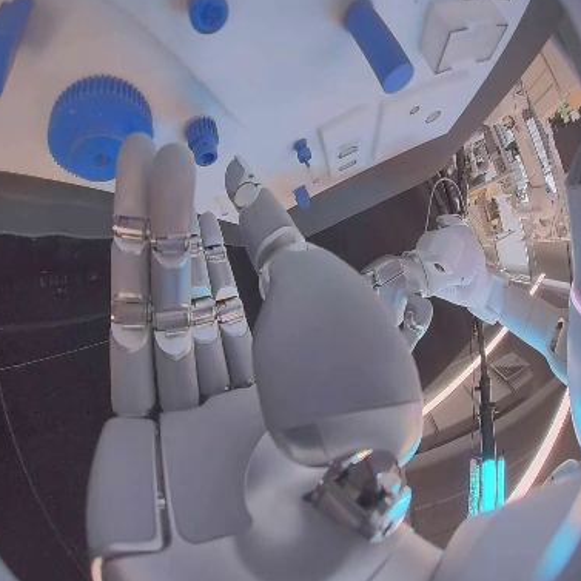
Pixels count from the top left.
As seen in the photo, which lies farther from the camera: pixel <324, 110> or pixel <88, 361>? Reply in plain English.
Checking pixel <324, 110> against pixel <88, 361>, the farther from the camera turns out to be pixel <88, 361>.

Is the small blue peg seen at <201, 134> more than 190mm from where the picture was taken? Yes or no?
no

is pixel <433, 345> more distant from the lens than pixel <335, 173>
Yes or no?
yes

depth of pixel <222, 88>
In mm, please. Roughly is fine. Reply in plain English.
Pixel <222, 88> lies at roughly 83mm from the camera.

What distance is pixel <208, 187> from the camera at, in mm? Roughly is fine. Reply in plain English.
As far as I can tell, pixel <208, 187> is 185mm from the camera.

